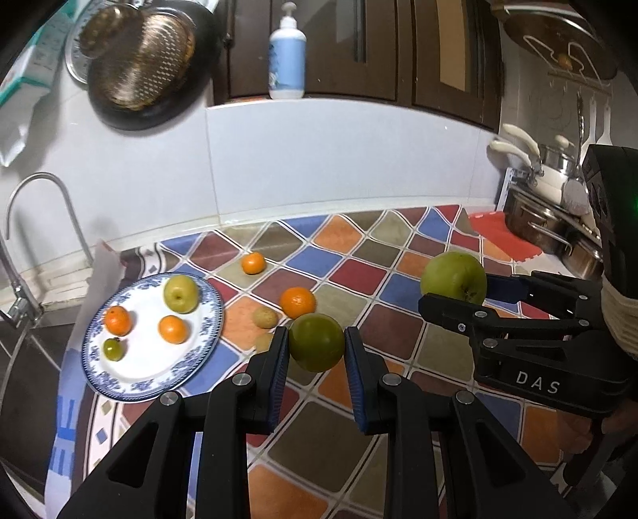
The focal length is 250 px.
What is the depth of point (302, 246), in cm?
41.9
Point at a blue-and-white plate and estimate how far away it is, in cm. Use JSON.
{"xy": [154, 366], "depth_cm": 21.5}
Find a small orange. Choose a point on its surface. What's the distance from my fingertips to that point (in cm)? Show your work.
Where the fingertips would meet: pixel (315, 335), depth ≈ 13.1 cm
Small orange: pixel (298, 302), depth ≈ 26.7 cm
Forward = object depth - fingertip depth = 26.7 - 13.1 = 13.6 cm
Right of the fingertips ≈ -2.0 cm
Down from the fingertips ≈ -0.1 cm
Total distance = √(forward² + right² + down²) = √(13.6² + (-2.0)² + (-0.1)²) = 13.7 cm
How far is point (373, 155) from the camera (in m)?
0.408
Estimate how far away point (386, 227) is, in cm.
44.8
